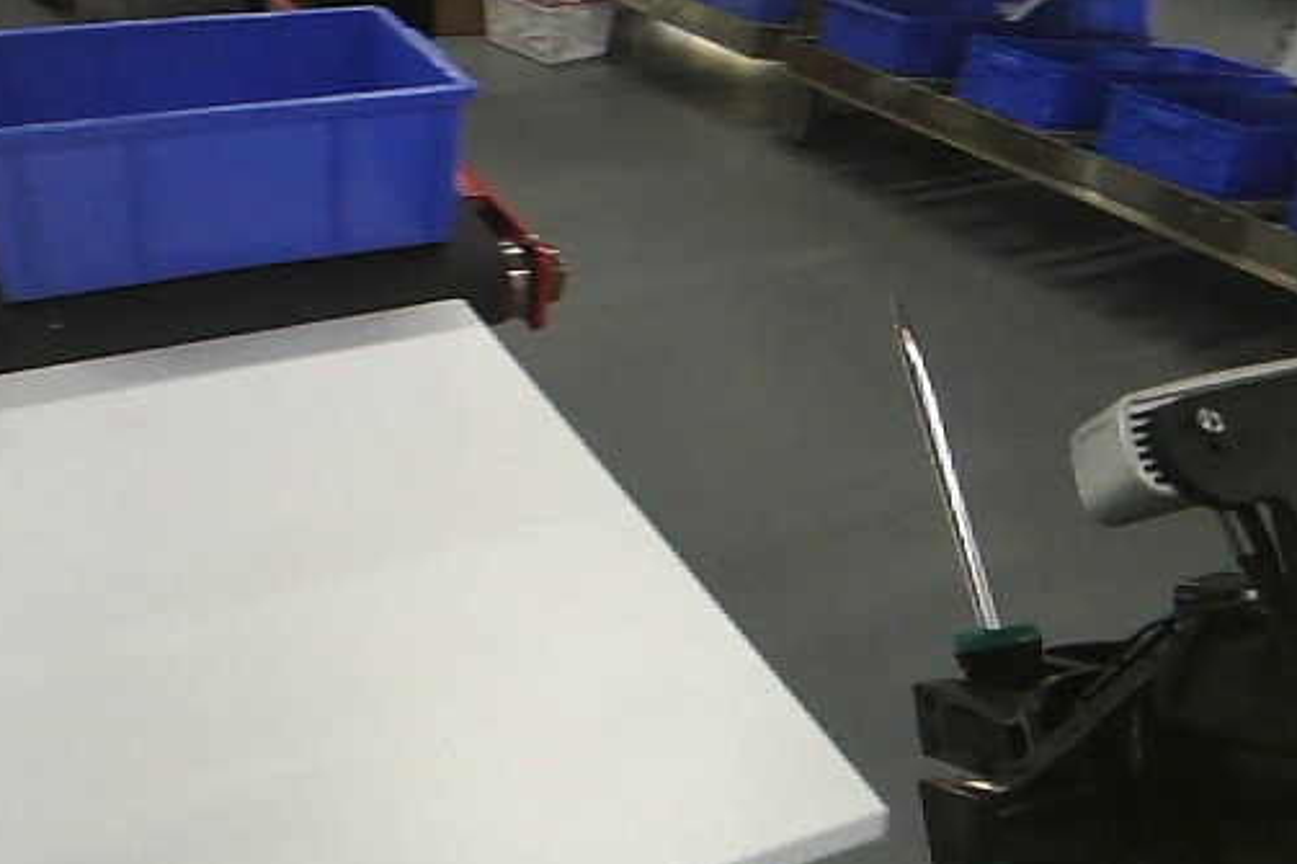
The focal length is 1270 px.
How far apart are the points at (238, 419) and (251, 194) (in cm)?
24.2
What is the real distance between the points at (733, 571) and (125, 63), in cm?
121.7
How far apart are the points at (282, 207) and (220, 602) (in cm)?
47.8
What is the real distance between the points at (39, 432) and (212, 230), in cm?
26.0
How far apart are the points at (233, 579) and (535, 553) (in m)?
0.217
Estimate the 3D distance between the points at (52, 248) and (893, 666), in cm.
137.8
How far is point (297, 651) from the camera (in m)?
0.830
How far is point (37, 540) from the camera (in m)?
0.943
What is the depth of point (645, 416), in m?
2.462
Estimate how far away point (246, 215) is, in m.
1.229
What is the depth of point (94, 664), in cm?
82.3
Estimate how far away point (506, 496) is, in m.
0.988
